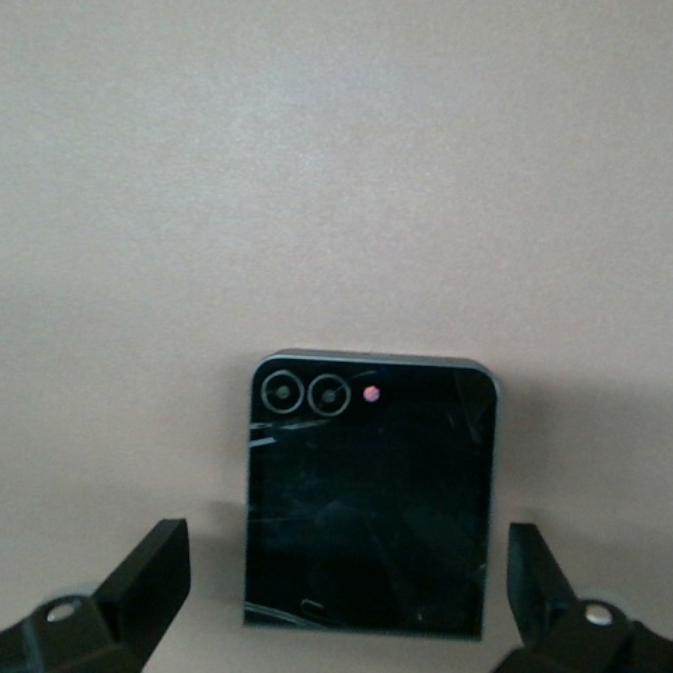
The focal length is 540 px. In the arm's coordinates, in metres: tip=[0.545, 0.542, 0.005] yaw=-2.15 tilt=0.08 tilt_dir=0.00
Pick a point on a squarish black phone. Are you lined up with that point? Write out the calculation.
Squarish black phone: pixel (368, 494)
Where the gripper would land: (353, 536)
Gap right in the picture ≈ 0.005 m
Gap up in the picture ≈ 0.014 m
Picture right, in the arm's axes = (cos(yaw), sin(yaw)) = (cos(-2.15), sin(-2.15)) = (-0.547, -0.837)
Picture up, in the arm's axes = (-sin(yaw), cos(yaw)) = (0.837, -0.547)
Move = gap right × picture right + gap up × picture up = 0.005 × (-0.547, -0.837) + 0.014 × (0.837, -0.547) = (0.009, -0.012) m
Target = tip + move = (0.545, 0.542) + (0.009, -0.012) = (0.554, 0.530) m
Distance to move = √(0.009² + (-0.012)²) = 0.015 m
Lined up (within 0.02 m)? 0.015 < 0.02, so yes
